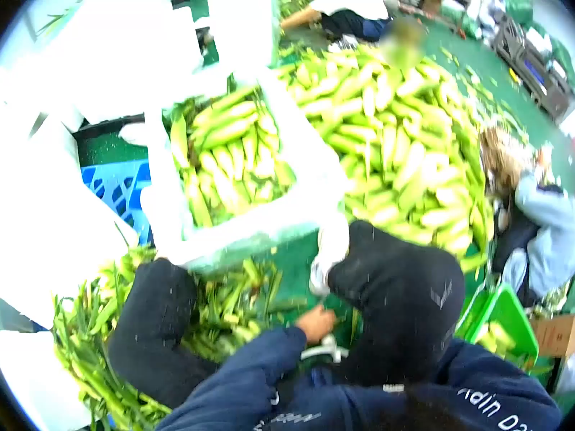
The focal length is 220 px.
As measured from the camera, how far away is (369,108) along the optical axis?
2.343 feet

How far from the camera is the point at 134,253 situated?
1.862 ft

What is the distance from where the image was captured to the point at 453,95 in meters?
0.650

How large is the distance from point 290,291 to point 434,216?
54.6 centimetres

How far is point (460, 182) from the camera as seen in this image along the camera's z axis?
26.94 inches

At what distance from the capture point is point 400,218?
690 mm

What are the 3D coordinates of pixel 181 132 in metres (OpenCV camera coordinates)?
(-0.363, -0.280, 0.648)

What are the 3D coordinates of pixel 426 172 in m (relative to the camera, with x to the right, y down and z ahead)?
(0.468, -0.143, 0.627)

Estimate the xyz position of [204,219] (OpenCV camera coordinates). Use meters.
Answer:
(-0.256, 0.013, 0.651)

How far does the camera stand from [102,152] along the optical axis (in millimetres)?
901

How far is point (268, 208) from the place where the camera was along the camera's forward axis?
718mm

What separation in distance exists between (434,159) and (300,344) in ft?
2.366

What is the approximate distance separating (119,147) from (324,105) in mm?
1065

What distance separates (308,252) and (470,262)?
76.9cm

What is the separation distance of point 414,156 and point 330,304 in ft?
1.903

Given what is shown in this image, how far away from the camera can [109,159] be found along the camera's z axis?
0.894m

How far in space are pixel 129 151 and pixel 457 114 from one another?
156.2 cm

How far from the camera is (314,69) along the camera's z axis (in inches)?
40.01
